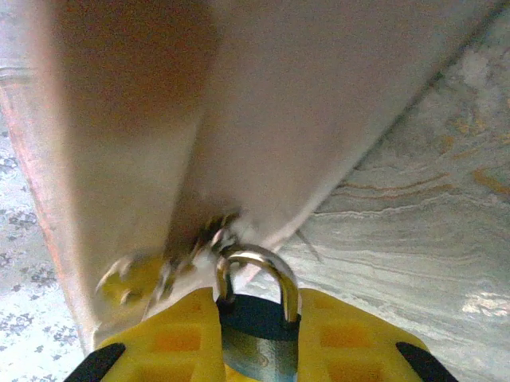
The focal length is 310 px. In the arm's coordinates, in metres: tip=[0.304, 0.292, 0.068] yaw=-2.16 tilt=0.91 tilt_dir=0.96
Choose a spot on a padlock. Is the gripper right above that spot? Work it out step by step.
Padlock: at (256, 328)
Going straight down, the gripper lands at: (259, 308)
Gap right in the image: about 0.007 m
Gap up in the image: about 0.004 m
Image right, in the arm's axes = (cos(yaw), sin(yaw)) = (cos(-2.16), sin(-2.16)) = (-0.556, -0.831)
Image up, in the arm's axes = (-sin(yaw), cos(yaw)) = (0.831, -0.556)
Move = gap right * image right + gap up * image up = 0.007 * (-0.556, -0.831) + 0.004 * (0.831, -0.556) = (-0.001, -0.008) m
Goal = tip + move = (0.304, 0.292) + (-0.001, -0.008) = (0.303, 0.284) m
Distance to move = sqrt((-0.001)^2 + (-0.008)^2) = 0.008 m
Lined up (within 0.02 m)? 0.008 < 0.02, so yes
